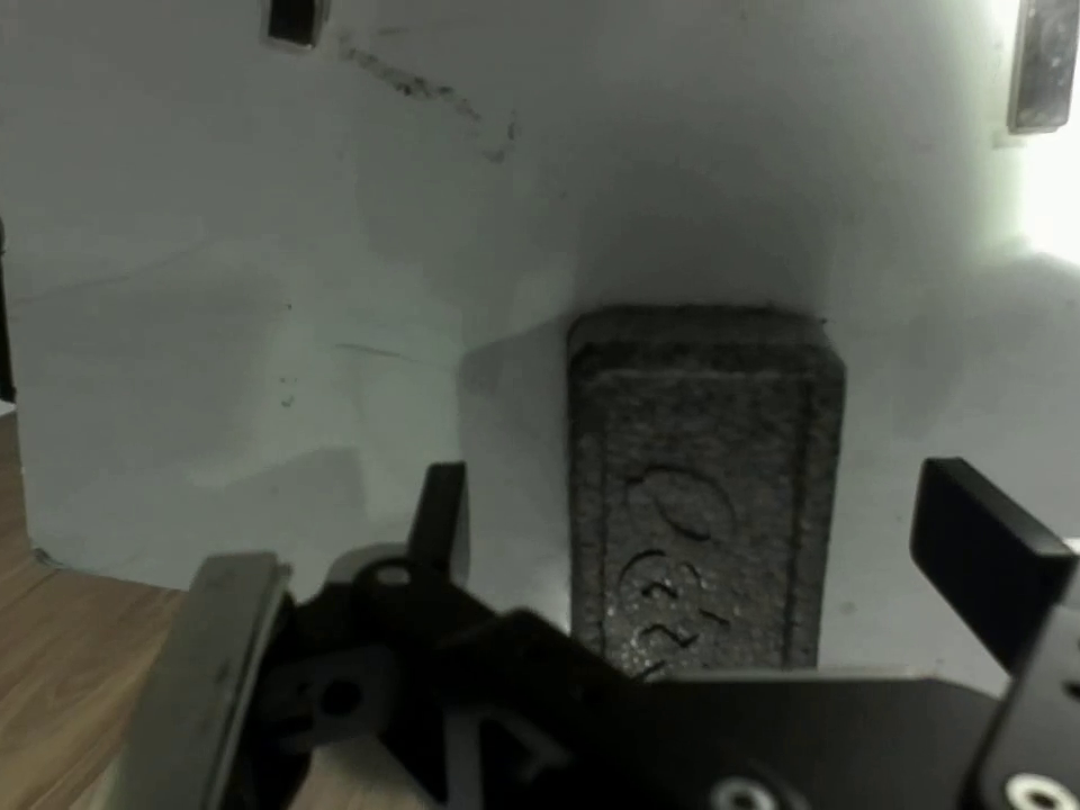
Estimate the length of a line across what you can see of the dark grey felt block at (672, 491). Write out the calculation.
True span ~ 4.8 cm
Opposite edges: (568, 491), (834, 491)
Apparent span = 834 - 568 = 266 px
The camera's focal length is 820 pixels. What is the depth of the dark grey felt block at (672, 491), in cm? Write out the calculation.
Distance = focal length * true span / apparent span = 820 * 4.8 / 266 = 14.8 cm
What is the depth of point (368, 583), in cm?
11.0
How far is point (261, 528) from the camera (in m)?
0.198
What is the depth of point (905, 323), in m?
0.166
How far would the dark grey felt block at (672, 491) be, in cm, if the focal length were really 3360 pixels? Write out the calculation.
Distance = focal length * true span / apparent span = 3360 * 4.8 / 266 = 60.6 cm
